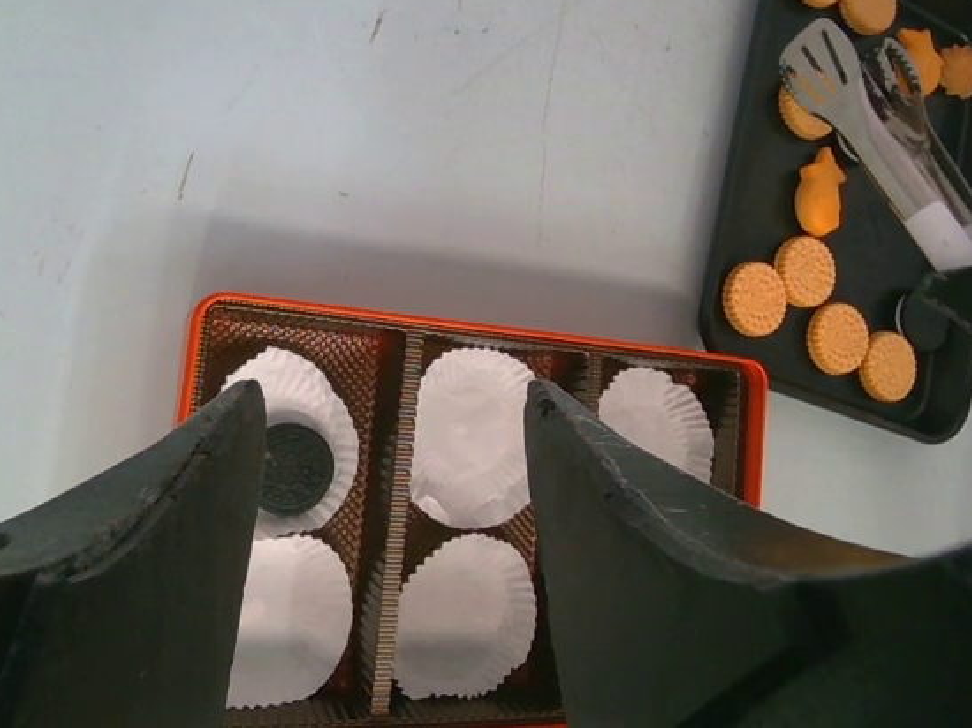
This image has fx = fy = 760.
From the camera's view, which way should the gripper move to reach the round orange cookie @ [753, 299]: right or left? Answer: Right
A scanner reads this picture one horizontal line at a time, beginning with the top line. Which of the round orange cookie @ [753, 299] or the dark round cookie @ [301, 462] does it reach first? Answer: The round orange cookie
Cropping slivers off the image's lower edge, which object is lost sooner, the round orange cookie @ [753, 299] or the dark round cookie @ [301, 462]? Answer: The dark round cookie
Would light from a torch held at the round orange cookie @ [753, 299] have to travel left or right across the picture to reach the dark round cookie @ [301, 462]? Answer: Left
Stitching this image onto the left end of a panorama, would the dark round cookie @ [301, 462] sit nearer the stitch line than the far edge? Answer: No
